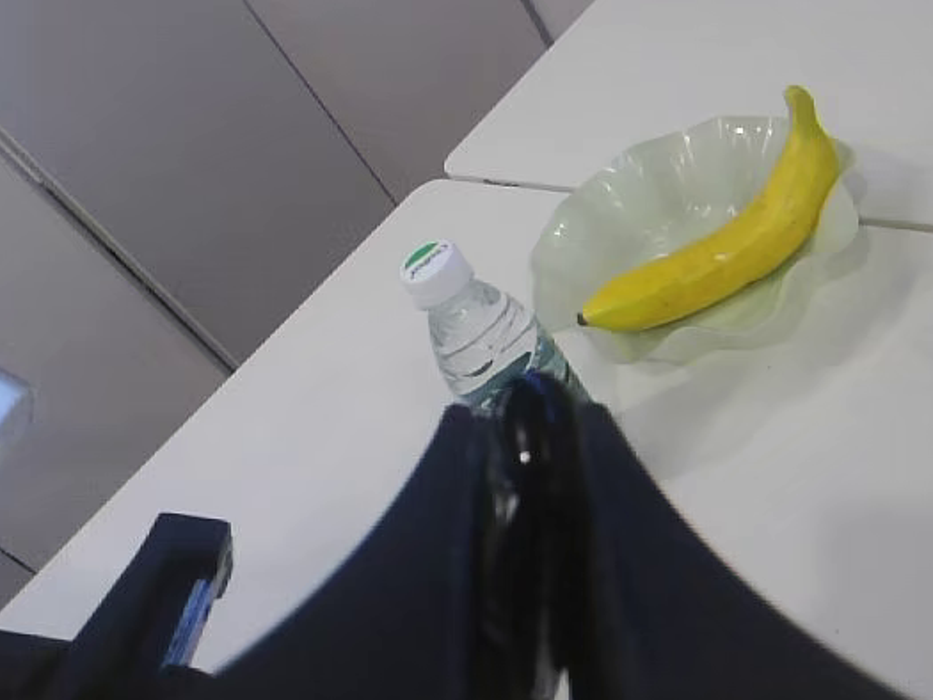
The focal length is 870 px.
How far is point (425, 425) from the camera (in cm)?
61.8
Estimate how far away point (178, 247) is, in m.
1.292
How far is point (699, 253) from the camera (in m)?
0.556
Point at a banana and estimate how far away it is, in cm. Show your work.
Position in the image: (740, 244)
Endpoints: (642, 329), (826, 134)
Apparent size = √((826 − 642)² + (329 − 134)²) = 268 px
True size ≈ 16.4 cm
Distance from the camera = focal length × true size ÷ apparent size = 870 × 16.4 ÷ 268 = 53.2 cm
